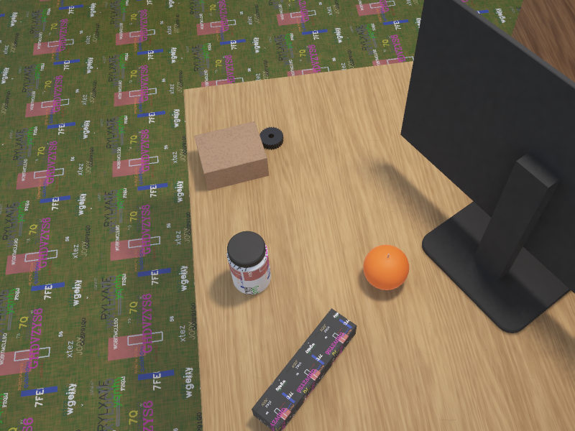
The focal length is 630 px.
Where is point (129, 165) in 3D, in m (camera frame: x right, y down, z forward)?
(-0.499, -0.157, 1.971)

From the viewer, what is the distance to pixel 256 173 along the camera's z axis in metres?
1.16

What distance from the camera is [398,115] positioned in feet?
4.10

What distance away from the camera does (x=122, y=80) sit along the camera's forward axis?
217.2 centimetres

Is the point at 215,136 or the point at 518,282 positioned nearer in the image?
the point at 518,282

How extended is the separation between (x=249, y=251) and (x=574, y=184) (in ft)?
1.54

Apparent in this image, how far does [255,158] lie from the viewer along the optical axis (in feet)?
3.72

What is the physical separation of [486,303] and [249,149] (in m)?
0.49

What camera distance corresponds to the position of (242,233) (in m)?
0.99

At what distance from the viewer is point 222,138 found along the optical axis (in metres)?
1.16

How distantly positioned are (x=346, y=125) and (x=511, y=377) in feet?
1.84

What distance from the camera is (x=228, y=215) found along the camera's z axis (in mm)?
1138

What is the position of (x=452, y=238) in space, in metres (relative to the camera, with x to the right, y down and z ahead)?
(0.285, 0.040, 1.082)

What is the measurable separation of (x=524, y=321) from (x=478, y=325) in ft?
0.23

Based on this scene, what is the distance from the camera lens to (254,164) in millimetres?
1140

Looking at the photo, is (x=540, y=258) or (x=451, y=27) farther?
(x=540, y=258)
